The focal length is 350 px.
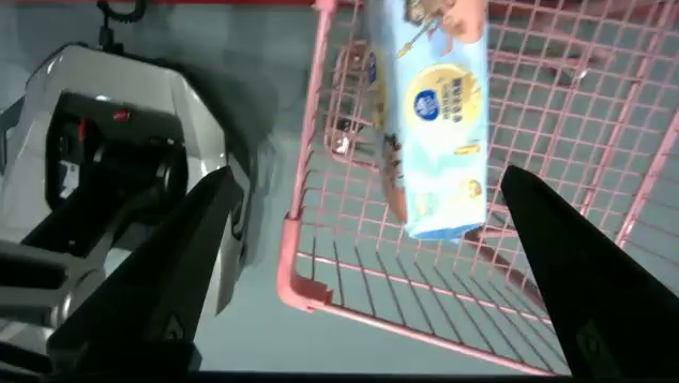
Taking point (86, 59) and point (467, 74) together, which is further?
point (86, 59)

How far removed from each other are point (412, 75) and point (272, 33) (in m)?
0.720

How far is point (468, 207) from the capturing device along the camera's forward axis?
289 mm

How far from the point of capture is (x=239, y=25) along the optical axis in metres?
0.877

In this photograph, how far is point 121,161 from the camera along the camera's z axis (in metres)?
0.792

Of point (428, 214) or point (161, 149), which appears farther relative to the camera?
point (161, 149)

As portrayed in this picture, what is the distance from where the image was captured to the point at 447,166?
0.925ft

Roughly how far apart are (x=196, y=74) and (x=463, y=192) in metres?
0.857

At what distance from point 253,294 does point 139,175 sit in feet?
1.861

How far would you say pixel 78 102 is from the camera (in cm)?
77.8

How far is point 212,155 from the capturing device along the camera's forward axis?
31.15 inches

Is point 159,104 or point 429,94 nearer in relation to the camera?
point 429,94

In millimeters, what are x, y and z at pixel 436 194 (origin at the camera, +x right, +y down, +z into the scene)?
(78, 3, 285)

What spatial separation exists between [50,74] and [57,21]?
0.238 metres

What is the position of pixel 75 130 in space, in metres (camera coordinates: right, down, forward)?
(-0.598, -0.139, 0.788)

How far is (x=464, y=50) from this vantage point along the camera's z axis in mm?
268

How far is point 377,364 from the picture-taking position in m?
1.216

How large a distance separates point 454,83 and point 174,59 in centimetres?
86.8

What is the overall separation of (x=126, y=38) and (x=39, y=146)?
0.348 metres

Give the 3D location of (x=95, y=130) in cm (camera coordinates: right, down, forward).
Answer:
(-56.2, -14.1, 80.3)

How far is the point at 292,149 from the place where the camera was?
3.256ft
